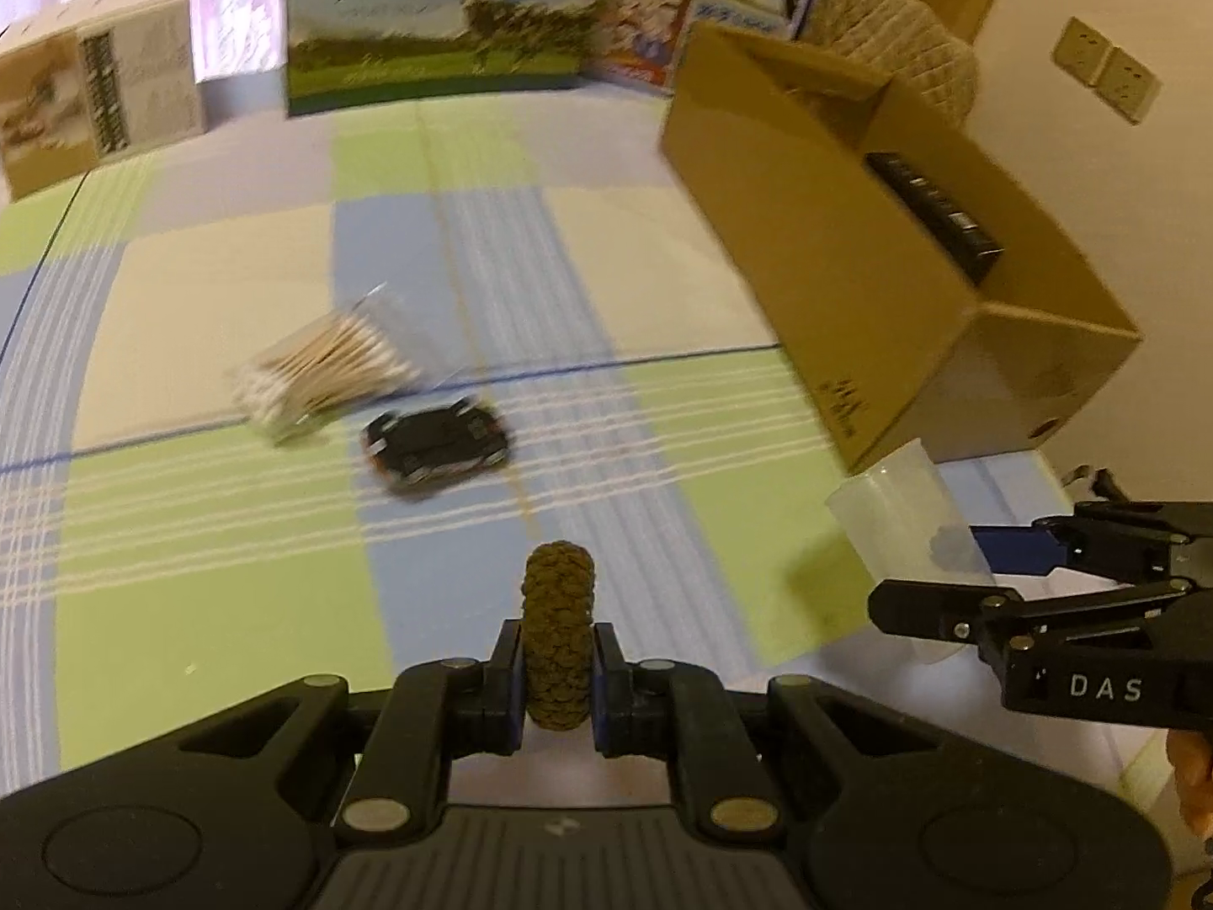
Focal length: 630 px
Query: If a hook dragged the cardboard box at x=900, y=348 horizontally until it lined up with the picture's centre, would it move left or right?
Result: left
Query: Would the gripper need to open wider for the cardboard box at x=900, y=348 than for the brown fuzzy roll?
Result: yes
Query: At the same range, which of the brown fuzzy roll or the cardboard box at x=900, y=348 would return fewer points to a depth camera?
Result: the brown fuzzy roll
